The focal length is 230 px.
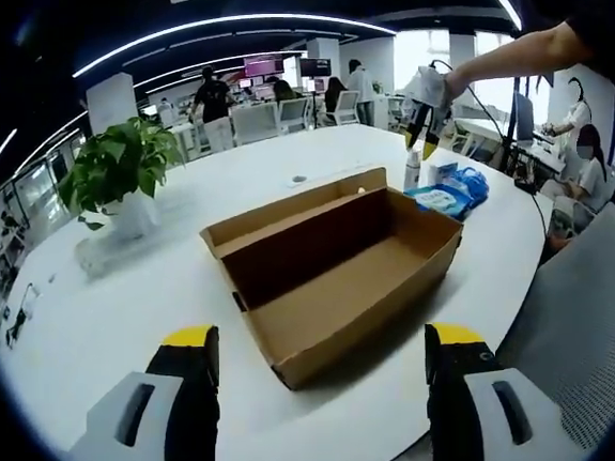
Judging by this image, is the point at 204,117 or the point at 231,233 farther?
the point at 204,117

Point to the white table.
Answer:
[123, 316]

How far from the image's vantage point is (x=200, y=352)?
8.0 cm

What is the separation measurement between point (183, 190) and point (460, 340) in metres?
0.80

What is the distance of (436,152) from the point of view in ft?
2.57

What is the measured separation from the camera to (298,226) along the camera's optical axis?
302mm

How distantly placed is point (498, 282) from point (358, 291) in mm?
247

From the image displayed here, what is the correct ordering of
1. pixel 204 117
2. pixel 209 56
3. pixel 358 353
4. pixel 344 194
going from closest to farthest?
pixel 358 353 < pixel 344 194 < pixel 204 117 < pixel 209 56

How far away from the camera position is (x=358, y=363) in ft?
0.73

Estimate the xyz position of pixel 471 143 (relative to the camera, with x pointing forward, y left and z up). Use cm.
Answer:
(175.4, -167.5, 89.8)

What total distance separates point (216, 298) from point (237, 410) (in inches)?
6.85

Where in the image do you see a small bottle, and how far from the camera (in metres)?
(412, 169), 0.454 metres

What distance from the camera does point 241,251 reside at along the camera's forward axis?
27.1cm

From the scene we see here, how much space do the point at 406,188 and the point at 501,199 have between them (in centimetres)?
32.0

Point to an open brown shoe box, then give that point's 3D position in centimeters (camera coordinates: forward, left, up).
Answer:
(337, 283), at (32.1, -4.3, -7.8)

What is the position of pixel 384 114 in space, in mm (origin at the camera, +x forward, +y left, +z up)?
(3829, -1479, 2268)

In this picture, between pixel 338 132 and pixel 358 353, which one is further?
pixel 338 132

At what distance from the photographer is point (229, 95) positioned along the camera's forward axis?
240.8 centimetres

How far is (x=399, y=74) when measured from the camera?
4263mm

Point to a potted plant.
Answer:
(118, 171)

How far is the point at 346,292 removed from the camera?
0.31 metres
